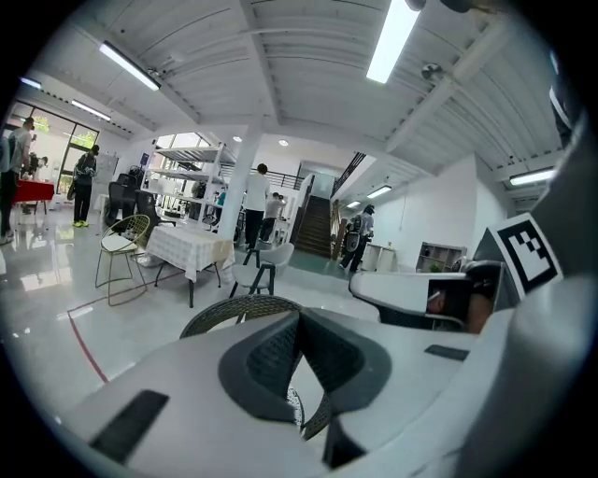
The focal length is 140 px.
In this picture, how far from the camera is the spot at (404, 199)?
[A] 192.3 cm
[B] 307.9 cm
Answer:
B
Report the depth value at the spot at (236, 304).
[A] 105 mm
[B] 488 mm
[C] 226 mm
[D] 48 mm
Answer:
B
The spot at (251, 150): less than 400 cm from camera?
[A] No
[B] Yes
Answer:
B
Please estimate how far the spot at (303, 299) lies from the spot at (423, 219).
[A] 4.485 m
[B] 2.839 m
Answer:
B
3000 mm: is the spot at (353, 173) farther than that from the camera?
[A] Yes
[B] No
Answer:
A
